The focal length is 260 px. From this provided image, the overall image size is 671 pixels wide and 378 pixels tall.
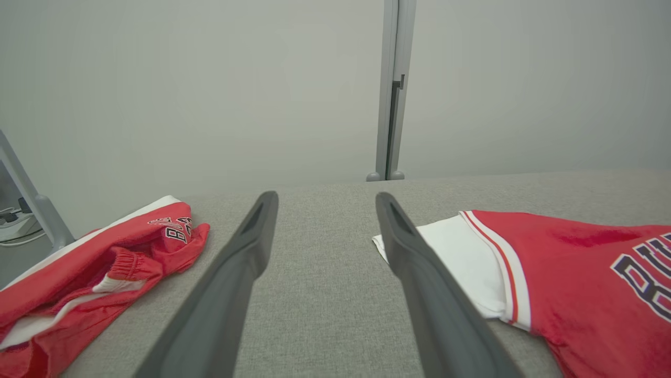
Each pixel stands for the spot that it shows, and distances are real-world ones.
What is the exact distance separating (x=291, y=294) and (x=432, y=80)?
23.36 inches

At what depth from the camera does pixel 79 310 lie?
0.703ft

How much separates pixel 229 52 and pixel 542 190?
0.663 metres

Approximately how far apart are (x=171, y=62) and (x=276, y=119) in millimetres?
266

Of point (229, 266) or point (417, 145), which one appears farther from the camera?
point (417, 145)

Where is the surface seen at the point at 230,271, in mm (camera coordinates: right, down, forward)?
(-28, 24, 68)

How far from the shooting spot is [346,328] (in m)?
0.208

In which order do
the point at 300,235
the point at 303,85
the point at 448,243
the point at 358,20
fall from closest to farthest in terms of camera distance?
the point at 448,243 < the point at 300,235 < the point at 358,20 < the point at 303,85

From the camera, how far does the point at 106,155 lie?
0.667 metres

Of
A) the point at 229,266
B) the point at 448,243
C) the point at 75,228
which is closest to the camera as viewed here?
the point at 229,266

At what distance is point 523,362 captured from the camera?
179mm

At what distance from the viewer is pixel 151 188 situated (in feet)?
2.373

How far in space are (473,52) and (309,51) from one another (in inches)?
15.24

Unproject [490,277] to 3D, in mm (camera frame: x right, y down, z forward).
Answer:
(141, 86, 225)

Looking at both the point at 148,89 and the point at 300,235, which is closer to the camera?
the point at 300,235

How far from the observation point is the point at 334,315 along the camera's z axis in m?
0.218

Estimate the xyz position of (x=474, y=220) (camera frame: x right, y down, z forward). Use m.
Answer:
(0.170, 0.047, 0.306)

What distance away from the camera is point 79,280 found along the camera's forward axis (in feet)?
0.727

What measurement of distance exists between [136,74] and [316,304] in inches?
26.53

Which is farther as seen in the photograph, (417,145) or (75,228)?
(75,228)

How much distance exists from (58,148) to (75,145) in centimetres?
5.5

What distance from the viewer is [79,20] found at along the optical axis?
0.516 m

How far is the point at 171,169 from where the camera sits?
698mm
